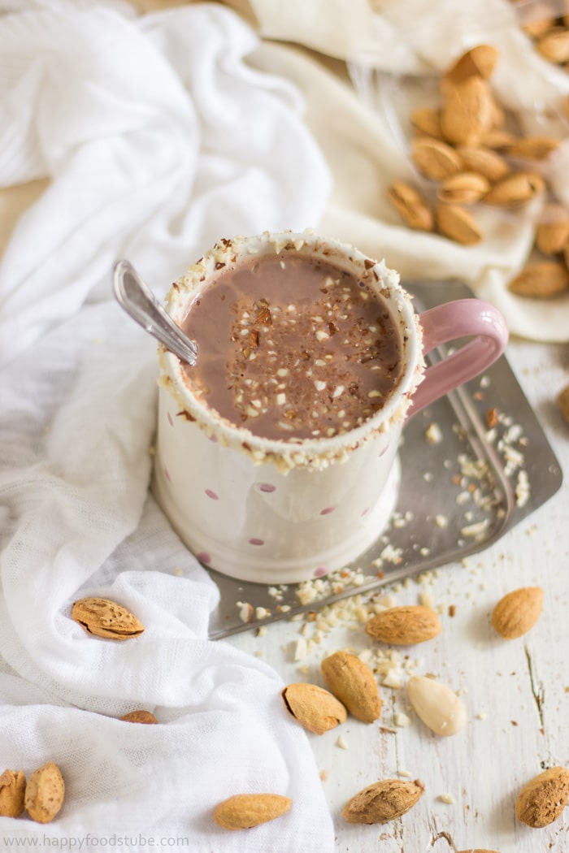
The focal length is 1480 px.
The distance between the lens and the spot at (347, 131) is 70.0 cm.
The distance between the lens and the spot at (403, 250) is 67.1 cm.
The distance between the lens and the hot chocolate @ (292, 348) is 52.9 cm.
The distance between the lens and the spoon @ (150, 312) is 49.8 cm.
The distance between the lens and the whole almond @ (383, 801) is 54.4 cm.
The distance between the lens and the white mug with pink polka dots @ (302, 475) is 51.8 cm.
